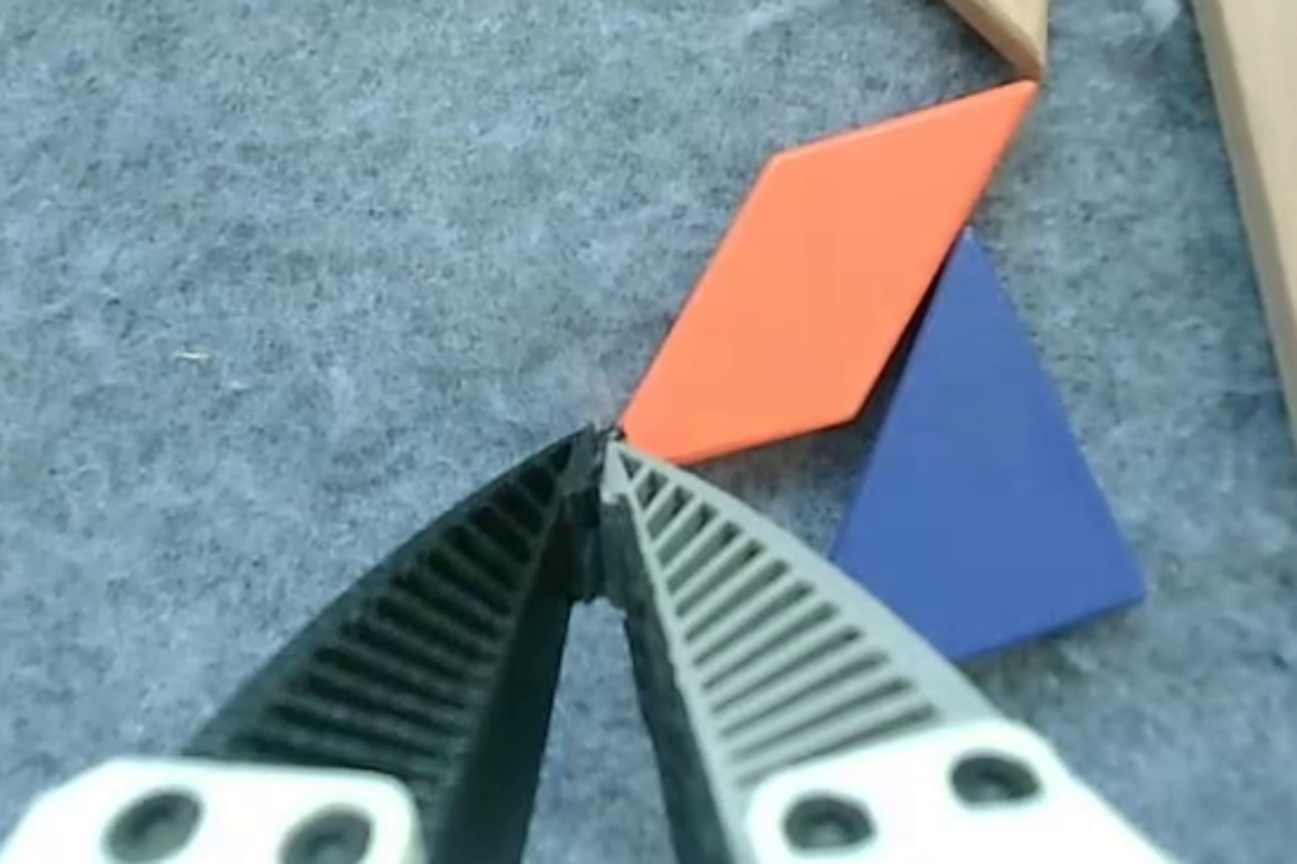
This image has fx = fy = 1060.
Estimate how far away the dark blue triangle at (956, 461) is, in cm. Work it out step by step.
Physical size ≈ 2.8 cm
Endpoints: (848, 514), (1062, 411)
Size in the image = √((1062 − 848)² + (514 − 411)²) = 237 px
Depth = focal length × physical size / size in the image = 1060 × 2.8 / 237 = 12.5 cm
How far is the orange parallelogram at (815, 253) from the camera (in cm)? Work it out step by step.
Physical size ≈ 2.6 cm
Endpoints: (737, 209), (916, 310)
Size in the image = √((916 − 737)² + (310 − 209)²) = 206 px
Depth = focal length × physical size / size in the image = 1060 × 2.6 / 206 = 13.4 cm
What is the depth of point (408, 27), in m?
0.160
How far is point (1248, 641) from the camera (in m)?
0.125
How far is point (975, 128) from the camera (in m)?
0.131
